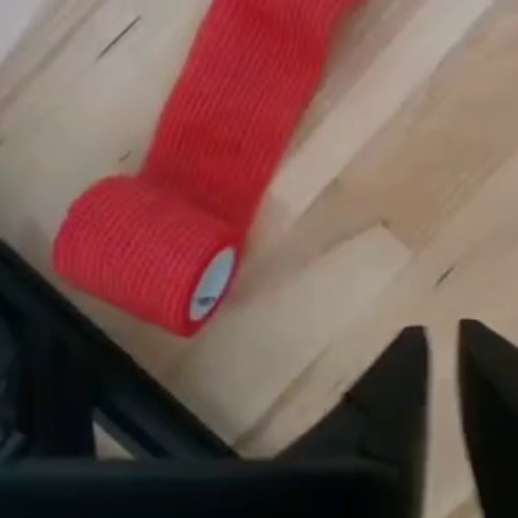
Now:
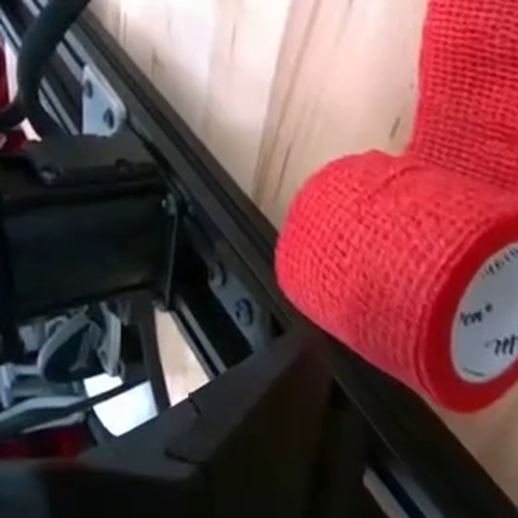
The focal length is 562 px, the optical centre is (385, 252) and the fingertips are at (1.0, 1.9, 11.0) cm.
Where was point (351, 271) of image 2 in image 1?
[133, 254]
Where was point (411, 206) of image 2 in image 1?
[175, 221]
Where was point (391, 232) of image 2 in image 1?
[163, 235]
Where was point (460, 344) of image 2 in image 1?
[193, 300]
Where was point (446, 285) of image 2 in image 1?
[197, 269]
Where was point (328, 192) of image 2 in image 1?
[110, 202]
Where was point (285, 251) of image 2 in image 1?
[70, 236]
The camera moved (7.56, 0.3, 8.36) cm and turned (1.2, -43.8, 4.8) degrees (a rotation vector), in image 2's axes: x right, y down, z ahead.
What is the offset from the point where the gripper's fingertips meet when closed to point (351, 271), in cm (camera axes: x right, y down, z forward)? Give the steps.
In image 1: (133, 254)
Lens distortion: small
With the camera's turn undone = (133, 254) rotated by (-1.2, 43.8, -4.8) degrees = (587, 268)
Parallax in x = 587 - 351 = 236 px
Pixels from centre = 587 - 385 = 202 px
Depth = (focal length · move right - pixels from centre · move ahead) / parallax = (562 · 7.56 - 202 · 8.36) / 236 = (4248.72 - 1688.72) / 236 = 2560 / 236 = 10.8 cm
Right of the camera = (x - centre x) · depth / focal length = (351 - 385) · 10.8 / 562 = -0.7 cm
Down from the camera = (y - centre y) · depth / focal length = (271 - 252) · 10.8 / 562 = 0.4 cm
Offset = (right, down, depth) - fingertips = (-0.7, 0.4, 10.8) - (1.0, 1.9, 11.0) = (-1.7, -1.5, -0.2) cm
If I closed now, would that point be between the fingertips? maybe
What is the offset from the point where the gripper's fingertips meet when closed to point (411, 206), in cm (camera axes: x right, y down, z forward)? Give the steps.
In image 1: (175, 221)
Lens distortion: small
With the camera's turn undone = (175, 221) rotated by (-1.2, 43.8, -4.8) degrees = (625, 232)
Parallax in x = 625 - 411 = 214 px
Pixels from centre = 625 - 385 = 240 px
Depth = (focal length · move right - pixels from centre · move ahead) / parallax = (562 · 7.56 - 240 · 8.36) / 214 = (4248.72 - 2006.4) / 214 = 2242.32 / 214 = 10.5 cm
Right of the camera = (x - centre x) · depth / focal length = (411 - 385) · 10.5 / 562 = 0.5 cm
Down from the camera = (y - centre y) · depth / focal length = (206 - 252) · 10.5 / 562 = -0.9 cm
Offset = (right, down, depth) - fingertips = (0.5, -0.9, 10.5) - (1.0, 1.9, 11.0) = (-0.5, -2.8, -0.5) cm
If I closed now, would that point be between the fingertips? no
